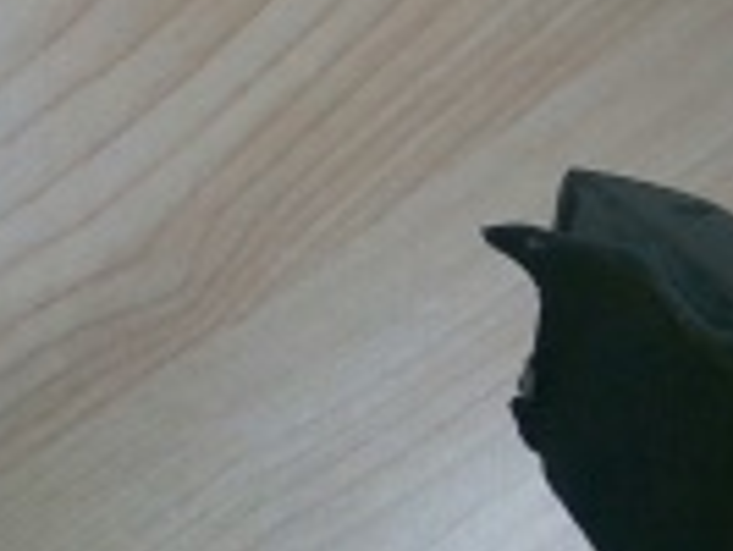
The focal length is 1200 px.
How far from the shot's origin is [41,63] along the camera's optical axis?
20.6cm

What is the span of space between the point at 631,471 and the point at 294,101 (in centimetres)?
13.4

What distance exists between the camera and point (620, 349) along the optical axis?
10.1 centimetres

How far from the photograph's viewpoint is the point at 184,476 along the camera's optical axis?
0.643 ft

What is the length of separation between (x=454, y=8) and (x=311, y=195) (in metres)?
0.049

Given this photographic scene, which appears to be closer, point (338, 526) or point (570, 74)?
point (338, 526)

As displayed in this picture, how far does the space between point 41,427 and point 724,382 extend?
0.127m

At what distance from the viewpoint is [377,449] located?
20.9 cm

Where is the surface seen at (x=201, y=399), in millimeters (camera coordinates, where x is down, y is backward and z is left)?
(21, -201, 28)

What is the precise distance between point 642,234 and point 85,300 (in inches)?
4.59

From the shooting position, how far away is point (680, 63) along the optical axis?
9.89 inches

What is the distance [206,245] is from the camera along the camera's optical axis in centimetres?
20.8

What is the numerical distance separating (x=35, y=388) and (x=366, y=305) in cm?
6.0

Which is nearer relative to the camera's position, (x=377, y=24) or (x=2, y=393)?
(x=2, y=393)

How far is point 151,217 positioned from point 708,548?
133 mm

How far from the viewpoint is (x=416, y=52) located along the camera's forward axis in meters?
0.232

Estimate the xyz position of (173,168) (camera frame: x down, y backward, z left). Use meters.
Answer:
(-0.019, -0.209, 0.034)

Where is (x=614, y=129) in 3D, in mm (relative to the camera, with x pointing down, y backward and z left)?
(-27, -242, -45)

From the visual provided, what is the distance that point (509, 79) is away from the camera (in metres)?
0.237

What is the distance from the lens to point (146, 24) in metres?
0.215

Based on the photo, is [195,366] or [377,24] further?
[377,24]
